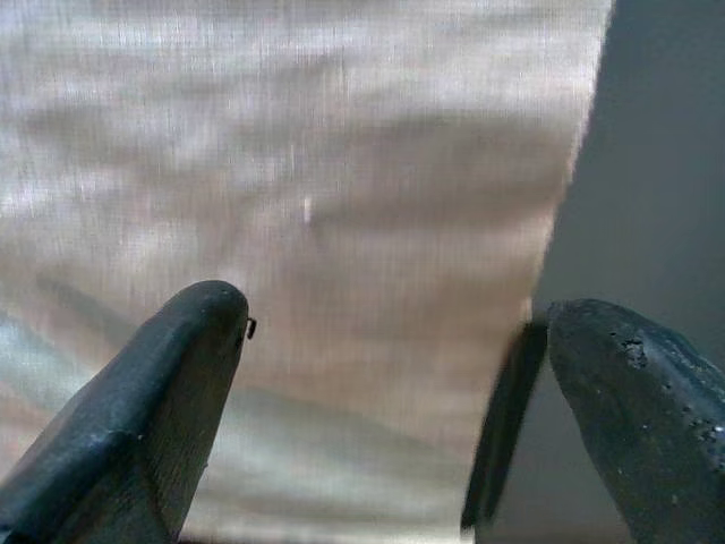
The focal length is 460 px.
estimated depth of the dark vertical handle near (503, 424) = 8 inches.
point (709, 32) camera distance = 5 inches.
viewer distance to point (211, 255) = 6 inches.
